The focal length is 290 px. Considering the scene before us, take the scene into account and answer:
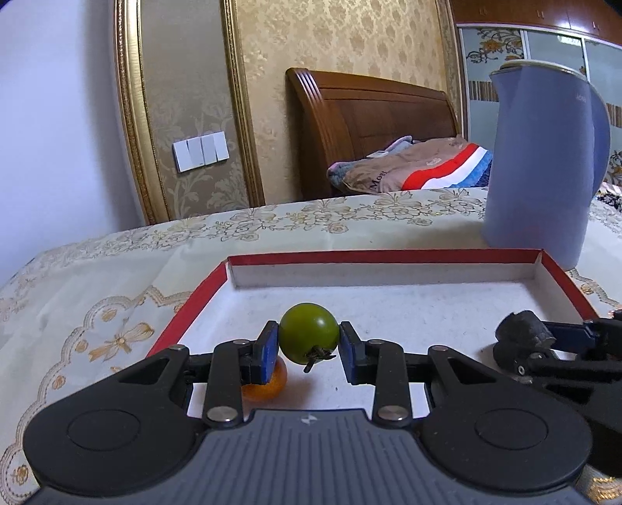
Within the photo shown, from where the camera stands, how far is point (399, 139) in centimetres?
138.9

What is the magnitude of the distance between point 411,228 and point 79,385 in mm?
418

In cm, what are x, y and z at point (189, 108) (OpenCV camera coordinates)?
(-34.8, -44.0, 72.0)

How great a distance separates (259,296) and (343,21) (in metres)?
1.482

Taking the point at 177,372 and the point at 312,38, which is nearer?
the point at 177,372

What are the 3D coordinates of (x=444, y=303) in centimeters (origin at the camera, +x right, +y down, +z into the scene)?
(11.6, 3.9, 22.8)

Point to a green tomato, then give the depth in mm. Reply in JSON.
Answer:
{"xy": [309, 333], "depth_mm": 137}

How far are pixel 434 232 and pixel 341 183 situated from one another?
0.691 metres

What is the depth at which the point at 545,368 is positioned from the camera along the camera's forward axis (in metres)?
0.114

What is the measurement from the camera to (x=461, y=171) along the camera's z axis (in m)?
1.137

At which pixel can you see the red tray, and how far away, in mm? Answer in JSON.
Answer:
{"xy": [383, 256], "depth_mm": 255}

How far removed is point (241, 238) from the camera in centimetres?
39.4

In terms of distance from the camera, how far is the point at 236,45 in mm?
733

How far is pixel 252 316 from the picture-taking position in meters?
0.246

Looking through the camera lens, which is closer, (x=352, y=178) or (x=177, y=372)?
(x=177, y=372)

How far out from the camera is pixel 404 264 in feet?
0.829

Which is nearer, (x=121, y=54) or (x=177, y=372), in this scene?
(x=177, y=372)

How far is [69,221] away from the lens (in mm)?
617

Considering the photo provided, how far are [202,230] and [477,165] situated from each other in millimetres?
1444
